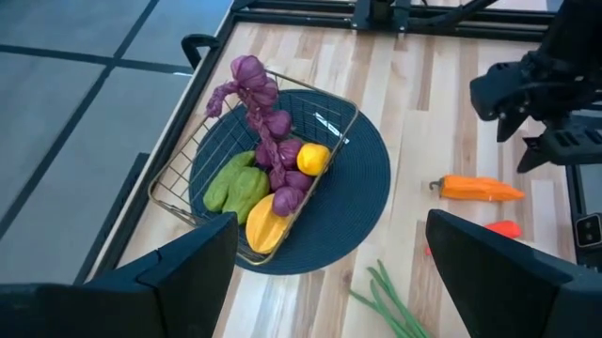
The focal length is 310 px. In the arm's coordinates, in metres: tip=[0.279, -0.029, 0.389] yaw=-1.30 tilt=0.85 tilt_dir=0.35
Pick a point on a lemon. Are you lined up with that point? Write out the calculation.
Lemon: pixel (312, 157)
Going straight down, the gripper lands at: (335, 310)
Gap right in the picture ≈ -0.026 m
Gap up in the picture ≈ 0.225 m
Picture right, in the arm's axes = (cos(yaw), sin(yaw)) = (cos(-1.30), sin(-1.30)) = (0.267, -0.964)
Picture up, in the arm's axes = (-sin(yaw), cos(yaw)) = (0.964, 0.267)
Move = gap right · picture right + gap up · picture up = -0.026 · (0.267, -0.964) + 0.225 · (0.964, 0.267) = (0.210, 0.085) m
Target = tip + move = (0.279, -0.029) + (0.210, 0.085) = (0.489, 0.056) m
Length of the move = √(0.210² + 0.085²) = 0.227 m
Lined up (within 0.02 m)? 0.227 ≥ 0.02, so no
